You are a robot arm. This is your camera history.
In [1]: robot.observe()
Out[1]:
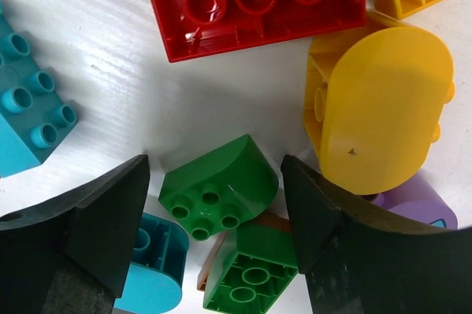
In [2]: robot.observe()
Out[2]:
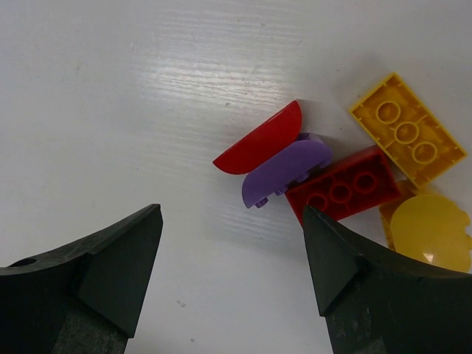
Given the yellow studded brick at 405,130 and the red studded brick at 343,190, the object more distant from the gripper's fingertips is the yellow studded brick.
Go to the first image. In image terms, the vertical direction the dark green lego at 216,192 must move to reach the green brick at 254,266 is down.
